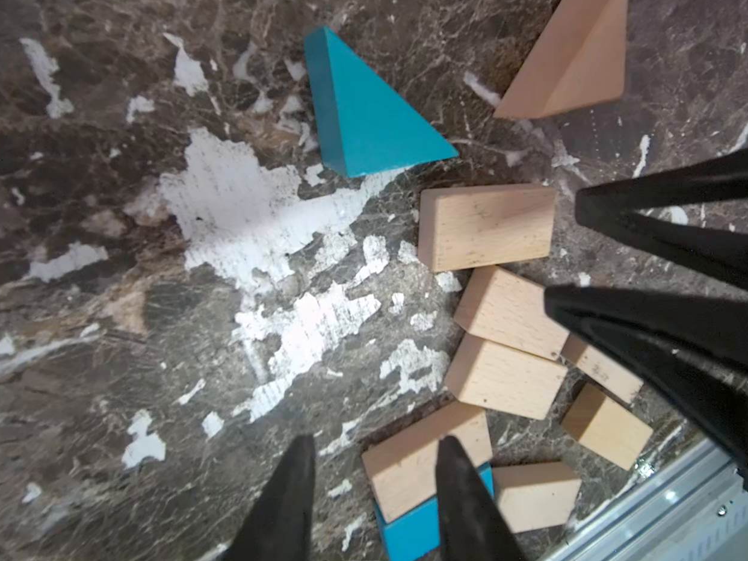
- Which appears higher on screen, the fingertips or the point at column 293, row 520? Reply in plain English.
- In the 2D image, the fingertips appear higher than the point at column 293, row 520.
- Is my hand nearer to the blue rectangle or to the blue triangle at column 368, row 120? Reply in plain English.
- Of the blue rectangle and the blue triangle at column 368, row 120, the one with less distance to the fingertips is the blue triangle.
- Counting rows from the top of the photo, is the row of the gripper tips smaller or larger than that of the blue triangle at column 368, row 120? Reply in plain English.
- The row number is larger for the gripper tips.
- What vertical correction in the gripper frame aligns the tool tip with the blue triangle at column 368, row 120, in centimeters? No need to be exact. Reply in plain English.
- The TCP, moving up or down in gripper coordinates to center on the blue triangle at column 368, row 120, needs to go 6 cm up.
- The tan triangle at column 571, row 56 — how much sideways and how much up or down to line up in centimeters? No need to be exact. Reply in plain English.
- Relative to where the gripper currently aims, the tan triangle at column 571, row 56 lies 7 cm right and 7 cm up.
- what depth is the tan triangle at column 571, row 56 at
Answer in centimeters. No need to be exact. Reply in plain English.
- The distance from the camera to the tan triangle at column 571, row 56 is 15 cm.
